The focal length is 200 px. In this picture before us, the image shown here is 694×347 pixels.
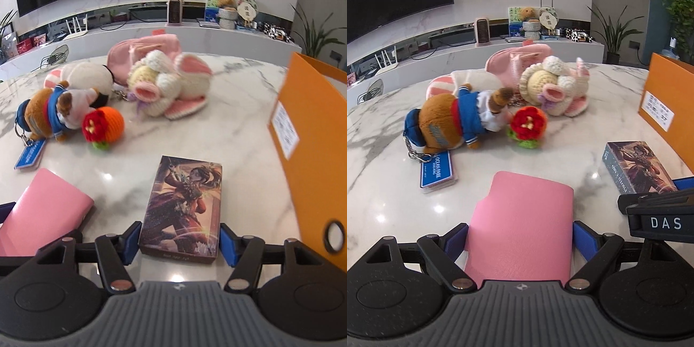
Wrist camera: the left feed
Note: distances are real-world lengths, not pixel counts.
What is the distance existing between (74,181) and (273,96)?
34.3cm

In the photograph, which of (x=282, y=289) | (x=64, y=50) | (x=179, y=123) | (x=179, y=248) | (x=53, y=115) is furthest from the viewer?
(x=64, y=50)

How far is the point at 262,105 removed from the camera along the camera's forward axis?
11.41 inches

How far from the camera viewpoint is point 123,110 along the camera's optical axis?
27.6 cm

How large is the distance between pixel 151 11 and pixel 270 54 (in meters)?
1.004

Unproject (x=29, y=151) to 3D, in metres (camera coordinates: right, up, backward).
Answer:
(-0.199, 0.032, -0.225)

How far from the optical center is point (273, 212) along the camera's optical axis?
0.574 feet

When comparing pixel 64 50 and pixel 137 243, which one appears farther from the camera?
pixel 64 50

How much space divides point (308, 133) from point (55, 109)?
0.880 ft

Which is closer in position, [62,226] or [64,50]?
[62,226]

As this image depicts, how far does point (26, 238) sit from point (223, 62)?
479mm

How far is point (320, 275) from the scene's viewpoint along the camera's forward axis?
0.050 metres

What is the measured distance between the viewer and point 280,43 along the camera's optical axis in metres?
1.125

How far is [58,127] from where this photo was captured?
0.701 ft

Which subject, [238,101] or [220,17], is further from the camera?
[220,17]

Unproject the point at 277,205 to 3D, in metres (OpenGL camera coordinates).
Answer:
(0.104, -0.031, -0.179)

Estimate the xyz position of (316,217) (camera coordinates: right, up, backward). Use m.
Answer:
(0.121, -0.036, -0.135)

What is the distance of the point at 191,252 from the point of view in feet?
0.385

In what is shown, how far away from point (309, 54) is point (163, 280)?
1.923m

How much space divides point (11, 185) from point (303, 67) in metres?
0.362

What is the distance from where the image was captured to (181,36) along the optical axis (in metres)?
1.181

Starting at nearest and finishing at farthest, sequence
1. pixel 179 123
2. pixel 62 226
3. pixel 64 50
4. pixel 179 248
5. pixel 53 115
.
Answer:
1. pixel 179 248
2. pixel 62 226
3. pixel 53 115
4. pixel 179 123
5. pixel 64 50

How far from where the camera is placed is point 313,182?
144 millimetres
